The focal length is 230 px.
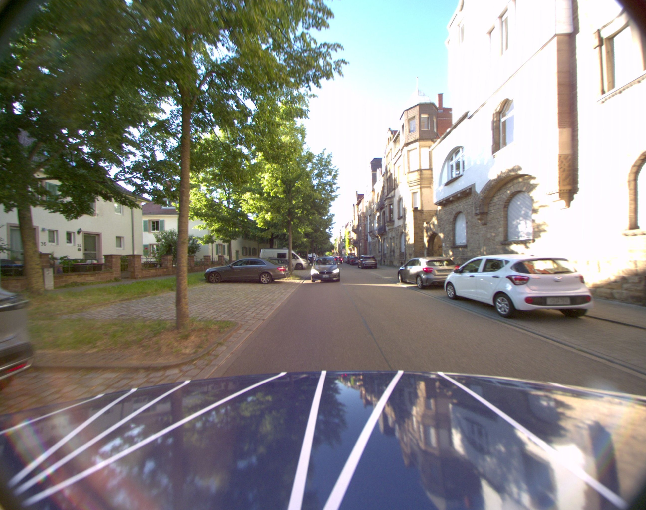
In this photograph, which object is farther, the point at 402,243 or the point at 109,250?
the point at 402,243

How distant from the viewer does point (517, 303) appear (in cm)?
499

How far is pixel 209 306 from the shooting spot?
294 inches

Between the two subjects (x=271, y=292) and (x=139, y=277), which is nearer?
(x=271, y=292)

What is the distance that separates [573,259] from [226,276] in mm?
14508

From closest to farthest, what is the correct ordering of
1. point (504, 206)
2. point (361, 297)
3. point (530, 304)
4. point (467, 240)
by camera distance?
point (530, 304) < point (361, 297) < point (504, 206) < point (467, 240)

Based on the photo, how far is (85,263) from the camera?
14.0 m

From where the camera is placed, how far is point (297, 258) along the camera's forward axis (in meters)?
25.8

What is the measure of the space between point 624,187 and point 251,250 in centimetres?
4023

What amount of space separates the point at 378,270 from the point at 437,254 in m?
6.84

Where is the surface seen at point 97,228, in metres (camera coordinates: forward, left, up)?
(15.94, 15.93, 2.01)

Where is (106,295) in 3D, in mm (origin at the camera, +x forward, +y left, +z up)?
(8554, 8215, -1450)

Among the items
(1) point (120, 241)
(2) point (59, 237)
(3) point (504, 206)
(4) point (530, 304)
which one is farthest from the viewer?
(1) point (120, 241)

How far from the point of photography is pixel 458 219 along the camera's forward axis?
13881mm

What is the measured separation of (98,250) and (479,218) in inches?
954

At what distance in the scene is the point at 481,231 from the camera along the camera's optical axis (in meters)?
11.6

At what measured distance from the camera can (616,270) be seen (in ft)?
20.2

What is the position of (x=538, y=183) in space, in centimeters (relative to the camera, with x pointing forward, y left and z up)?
(840, -794, 275)

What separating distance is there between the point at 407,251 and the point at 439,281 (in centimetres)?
1350

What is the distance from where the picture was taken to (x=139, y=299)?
841 cm

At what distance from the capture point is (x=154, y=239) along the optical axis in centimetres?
2627

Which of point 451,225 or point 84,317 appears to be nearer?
point 84,317

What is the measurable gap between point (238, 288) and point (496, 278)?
1053cm
